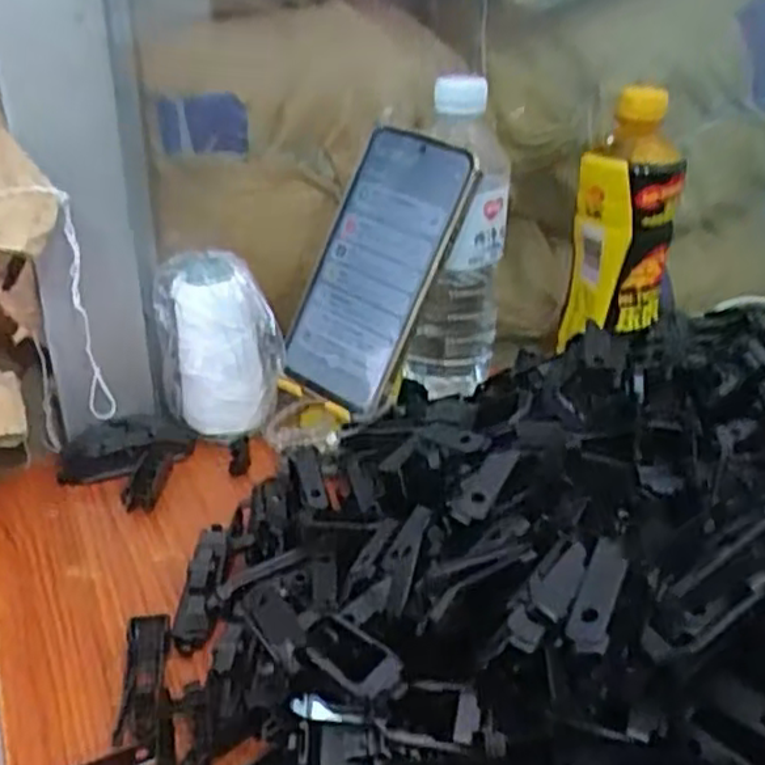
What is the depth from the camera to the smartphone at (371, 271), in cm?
51.1
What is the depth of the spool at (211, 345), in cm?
53.0
